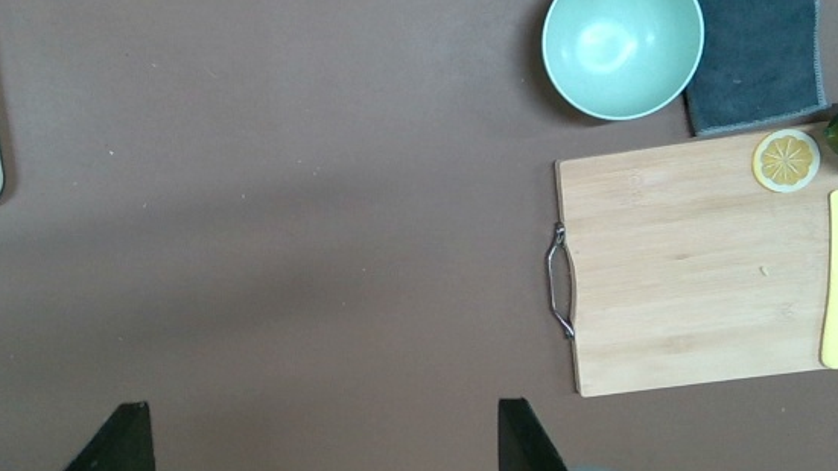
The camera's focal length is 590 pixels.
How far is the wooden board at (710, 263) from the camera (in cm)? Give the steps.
Real span: about 23.4 cm
Opposite edges: (697, 142), (724, 379)
Span in pixels = sqrt((724 - 697)^2 + (379 - 142)^2) = 239 px
Depth = focal length * real span / span in pixels = 590 * 23.4 / 239 = 57.8 cm
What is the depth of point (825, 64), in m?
0.53
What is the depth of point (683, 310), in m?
0.56
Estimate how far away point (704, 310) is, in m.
0.56
